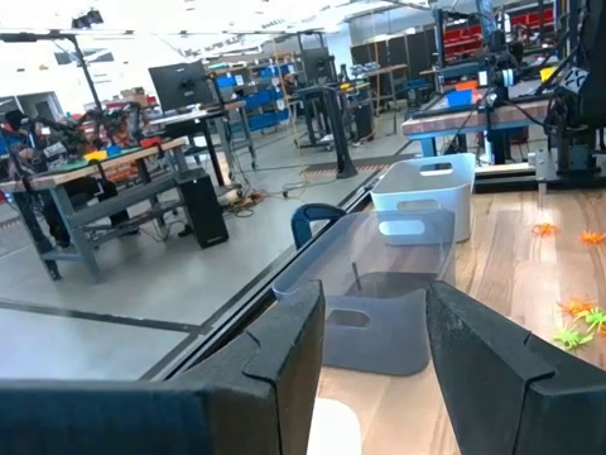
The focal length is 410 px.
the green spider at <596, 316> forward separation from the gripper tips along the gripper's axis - 22.3 centimetres
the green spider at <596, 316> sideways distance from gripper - right 21.9 centimetres
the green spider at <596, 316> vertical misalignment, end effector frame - down 14.2 centimetres
